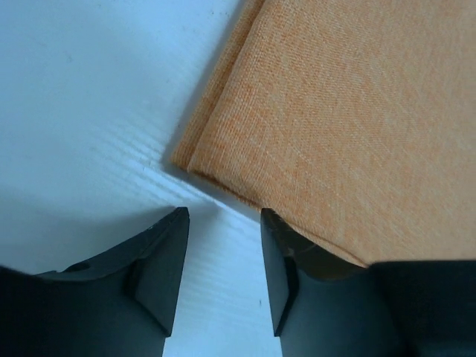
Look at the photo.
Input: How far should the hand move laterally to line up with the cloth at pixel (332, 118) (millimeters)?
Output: right by 70 mm
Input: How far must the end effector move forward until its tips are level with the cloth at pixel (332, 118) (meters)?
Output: 0.079 m
